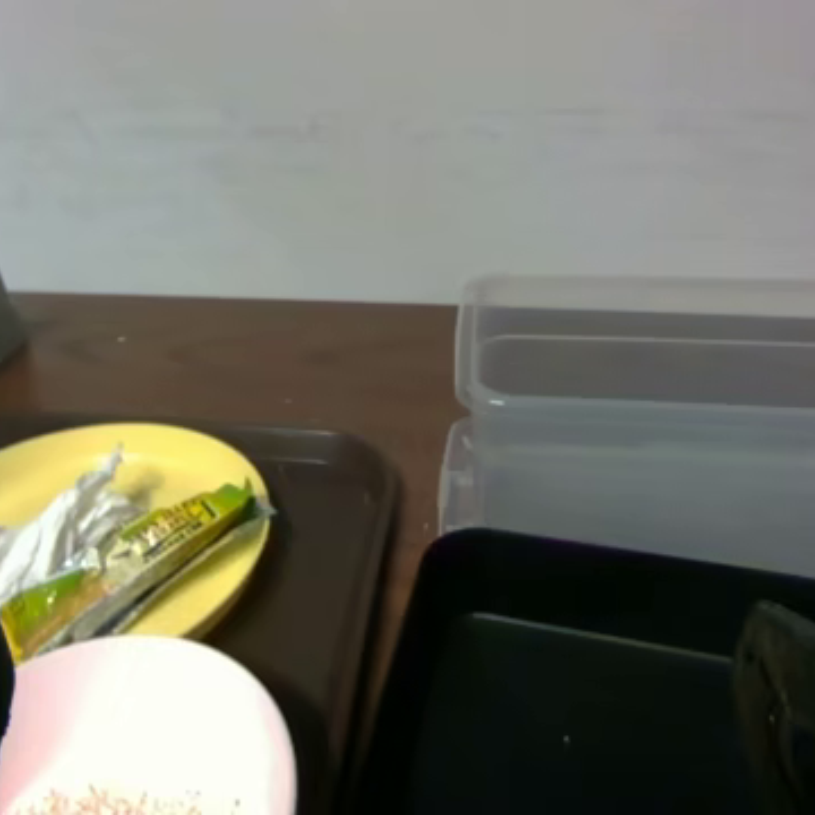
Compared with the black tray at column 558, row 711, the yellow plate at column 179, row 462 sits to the left in the photo.
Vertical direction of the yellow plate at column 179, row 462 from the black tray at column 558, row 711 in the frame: up
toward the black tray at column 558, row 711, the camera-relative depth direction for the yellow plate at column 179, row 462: closer
